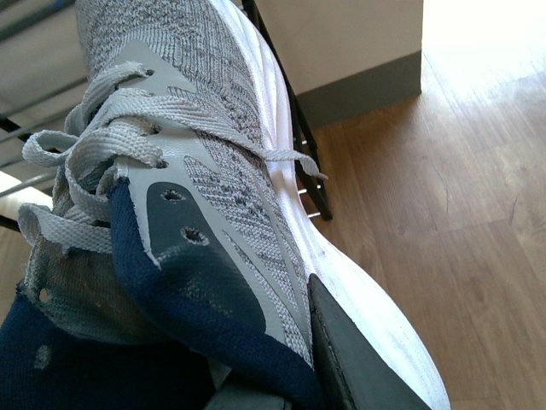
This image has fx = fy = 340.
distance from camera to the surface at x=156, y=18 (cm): 13.6
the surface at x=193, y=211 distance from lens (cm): 7.4
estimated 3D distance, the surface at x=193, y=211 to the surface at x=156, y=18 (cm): 10.4
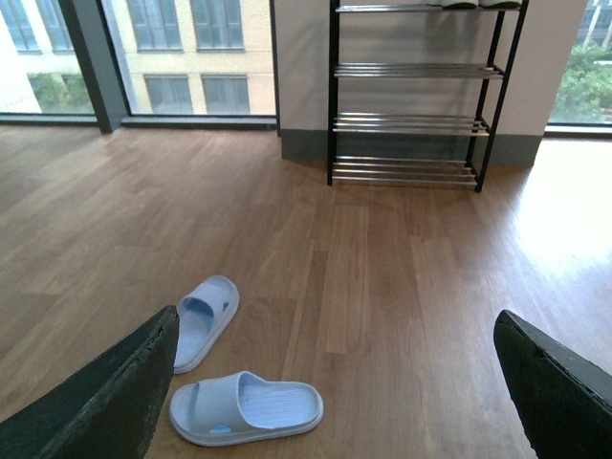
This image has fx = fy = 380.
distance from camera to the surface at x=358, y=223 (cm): 108.3
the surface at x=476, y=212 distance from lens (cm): 113.1
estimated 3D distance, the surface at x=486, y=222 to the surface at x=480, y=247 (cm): 13.5
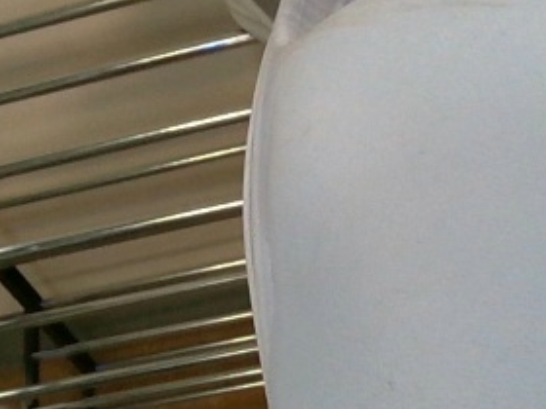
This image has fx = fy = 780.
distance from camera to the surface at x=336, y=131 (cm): 9.5
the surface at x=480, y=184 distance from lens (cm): 7.8
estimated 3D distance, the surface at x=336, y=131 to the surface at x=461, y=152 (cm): 1.8
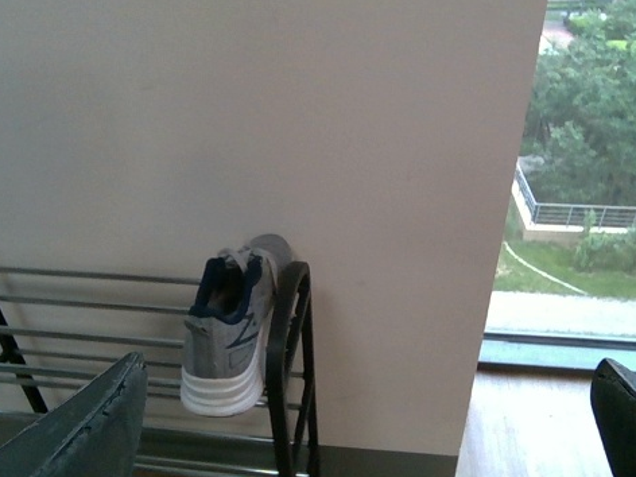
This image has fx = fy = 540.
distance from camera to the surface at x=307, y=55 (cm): 57.5
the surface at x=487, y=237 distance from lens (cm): 66.6
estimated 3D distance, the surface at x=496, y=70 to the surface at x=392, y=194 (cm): 17.8
